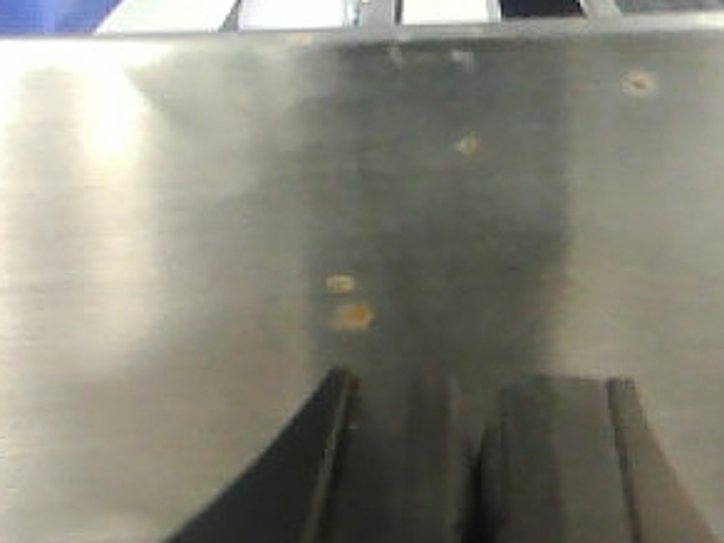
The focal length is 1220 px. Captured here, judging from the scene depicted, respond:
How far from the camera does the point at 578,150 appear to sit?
5.96 inches

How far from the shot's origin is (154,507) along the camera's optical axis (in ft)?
0.557

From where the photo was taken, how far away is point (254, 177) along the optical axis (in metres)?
0.150

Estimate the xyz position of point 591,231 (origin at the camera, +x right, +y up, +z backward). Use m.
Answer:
(0.029, 0.005, -0.155)

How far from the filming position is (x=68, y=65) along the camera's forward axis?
148mm

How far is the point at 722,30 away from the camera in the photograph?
5.78 inches

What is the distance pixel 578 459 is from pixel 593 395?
0.011m

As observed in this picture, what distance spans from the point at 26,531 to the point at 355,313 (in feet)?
0.184

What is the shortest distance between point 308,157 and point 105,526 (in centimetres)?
6.0

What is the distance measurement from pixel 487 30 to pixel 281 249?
0.122 ft

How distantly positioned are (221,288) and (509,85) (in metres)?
0.044

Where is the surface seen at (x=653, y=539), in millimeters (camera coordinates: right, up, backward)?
(20, -19, -86)

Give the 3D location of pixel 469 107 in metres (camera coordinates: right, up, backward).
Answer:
(0.013, 0.020, -0.149)

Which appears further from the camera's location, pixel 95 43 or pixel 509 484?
pixel 95 43

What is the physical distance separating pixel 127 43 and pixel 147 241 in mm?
24

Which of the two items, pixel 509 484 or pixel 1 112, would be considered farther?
pixel 1 112

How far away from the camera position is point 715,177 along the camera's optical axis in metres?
0.154

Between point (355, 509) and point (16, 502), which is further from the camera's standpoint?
point (16, 502)

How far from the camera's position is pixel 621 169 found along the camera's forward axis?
6.03 inches

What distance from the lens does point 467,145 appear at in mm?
150

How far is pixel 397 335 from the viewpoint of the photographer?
157 millimetres
